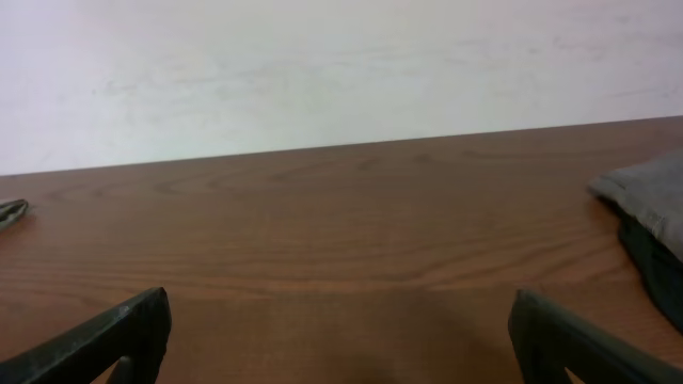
The forward offset of the grey cloth at x=644, y=186 from the gripper's fingertips along the approach axis is 25 cm.
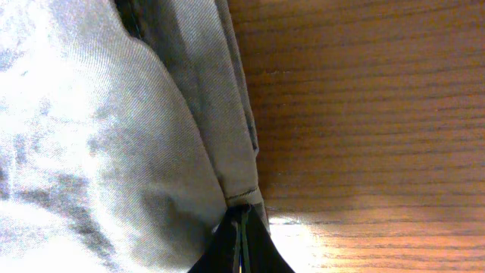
The forward offset of the grey cloth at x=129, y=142 from the gripper's fingertips along the approach axis is 1 cm.
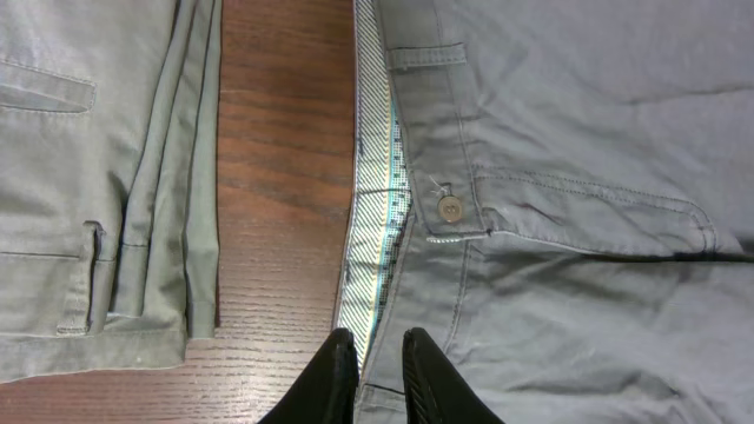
The forward offset of the grey cloth at x=111, y=60 from the gripper's fingertips along the approach axis is 12 cm.
